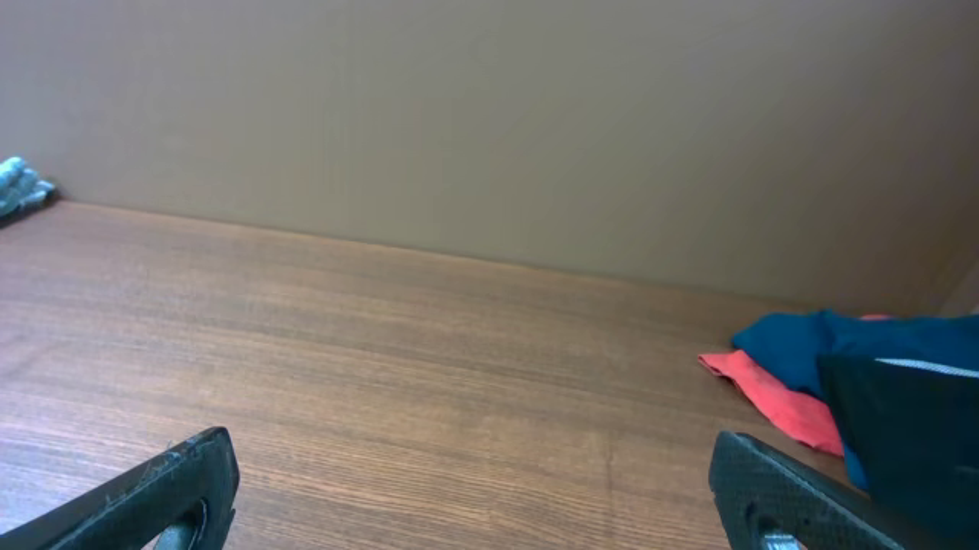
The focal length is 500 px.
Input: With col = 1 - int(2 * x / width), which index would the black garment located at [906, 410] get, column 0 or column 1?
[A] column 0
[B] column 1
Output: A
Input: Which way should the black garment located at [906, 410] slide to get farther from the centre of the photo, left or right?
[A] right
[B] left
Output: A
